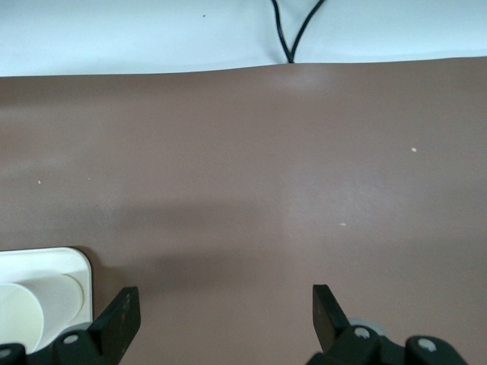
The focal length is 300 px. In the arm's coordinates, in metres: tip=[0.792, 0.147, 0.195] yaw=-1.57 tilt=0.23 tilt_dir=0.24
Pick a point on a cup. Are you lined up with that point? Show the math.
Cup: pixel (39, 306)
Going straight down, the gripper lands at: (244, 250)
Offset right in the picture: about -0.189 m
Offset up in the picture: about -0.042 m
Picture right, in the arm's axes = (cos(yaw), sin(yaw)) = (cos(-1.57), sin(-1.57)) = (0.001, -1.000)
Picture up, in the arm's axes = (-sin(yaw), cos(yaw)) = (1.000, 0.001)
Move = offset right * picture right + offset up * picture up = -0.189 * (0.001, -1.000) + (-0.042) * (1.000, 0.001) = (-0.042, 0.189) m
Goal = tip + move = (0.792, 0.147) + (-0.042, 0.189) = (0.750, 0.336) m
Length of the move = sqrt((-0.042)^2 + 0.189^2) = 0.194 m
Lined up (within 0.02 m)? 0.194 >= 0.02, so no
